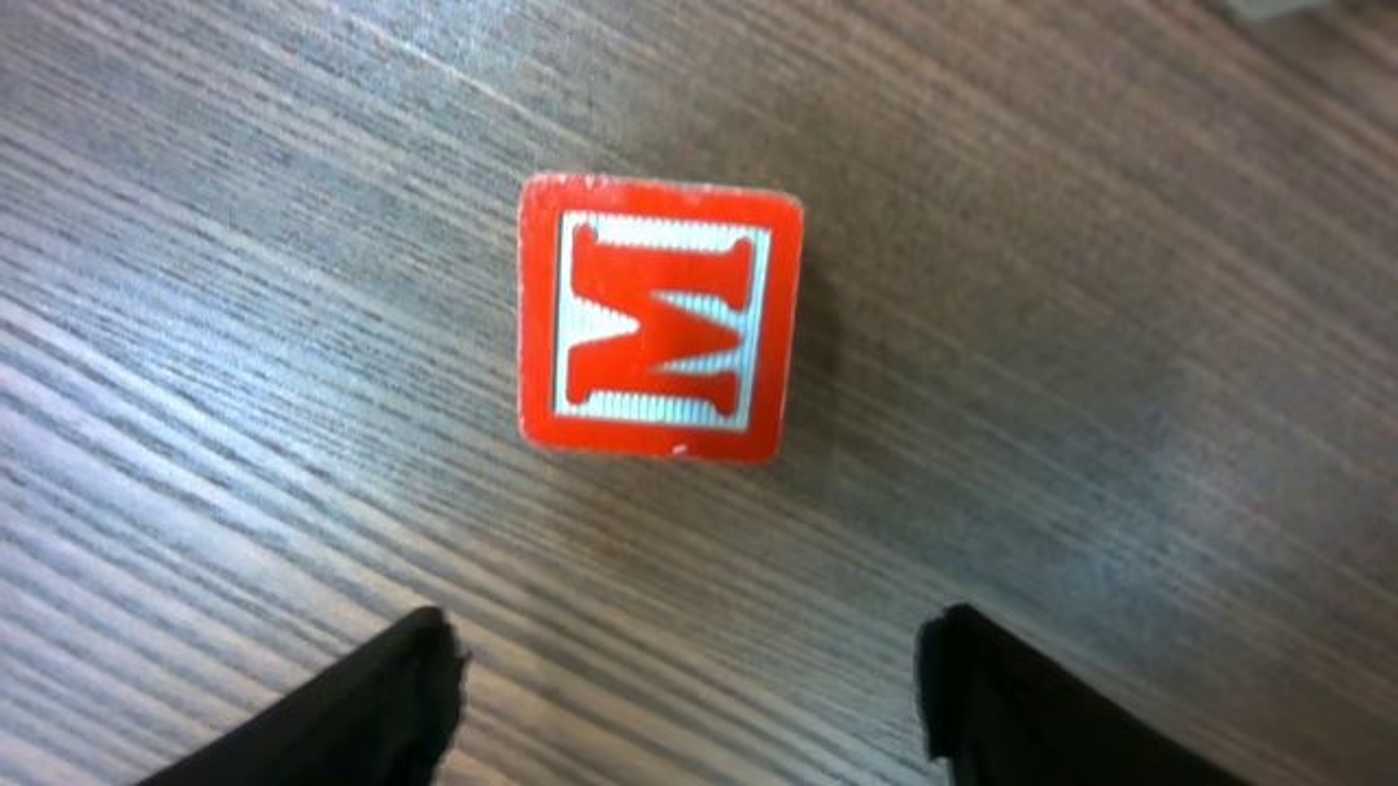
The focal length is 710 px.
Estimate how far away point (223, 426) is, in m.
0.114
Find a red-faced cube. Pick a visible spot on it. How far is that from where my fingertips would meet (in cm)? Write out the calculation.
Where the fingertips would meet: at (694, 644), depth ≈ 9.5 cm
Red-faced cube: at (658, 260), depth ≈ 7.6 cm
Ahead = object depth - fingertip depth = 7.6 - 9.5 = -1.9 cm
Right of the fingertips ≈ -0.4 cm
Down from the fingertips ≈ -4.8 cm
Distance = √(ahead² + right² + down²) = √((-1.9)² + (-0.4)² + (-4.8)²) = 5.2 cm
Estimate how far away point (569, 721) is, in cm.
13.0
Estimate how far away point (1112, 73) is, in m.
0.099
